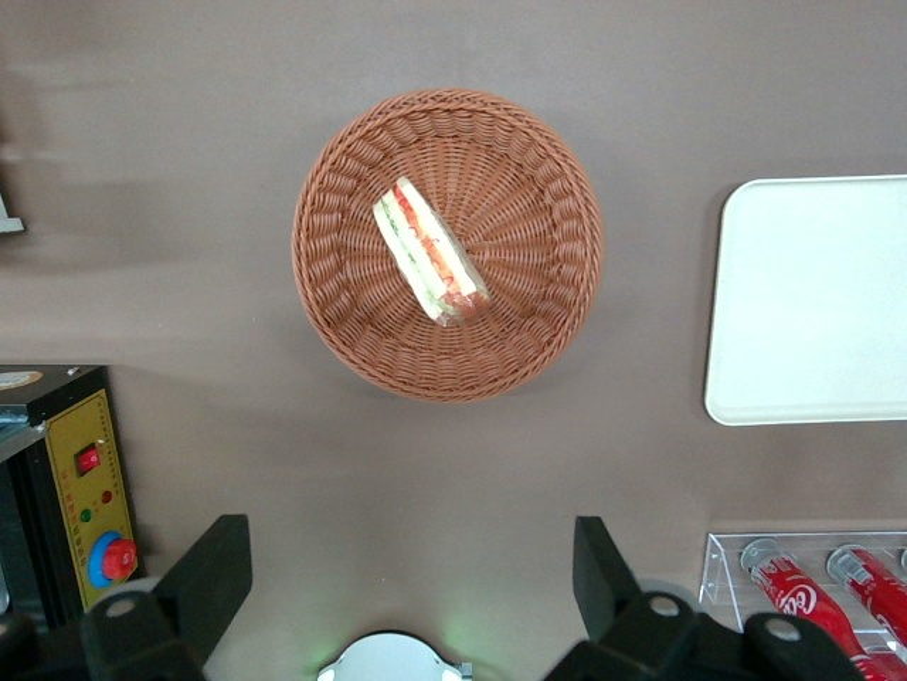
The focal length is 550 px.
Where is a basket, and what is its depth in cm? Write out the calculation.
Position in the image: (547, 197)
Edge pixels: (291, 246), (603, 246)
Size in pixels = 603 - 291 = 312 px
Physical size ≈ 29.2 cm
Depth = focal length · physical size / size in pixels = 550 · 29.2 / 312 = 51.5 cm
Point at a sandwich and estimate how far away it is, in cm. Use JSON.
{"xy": [427, 251], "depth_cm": 47.9}
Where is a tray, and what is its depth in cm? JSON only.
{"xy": [814, 297], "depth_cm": 58.2}
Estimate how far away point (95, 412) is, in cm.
57.9
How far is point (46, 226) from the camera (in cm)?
56.5
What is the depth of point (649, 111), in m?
0.534
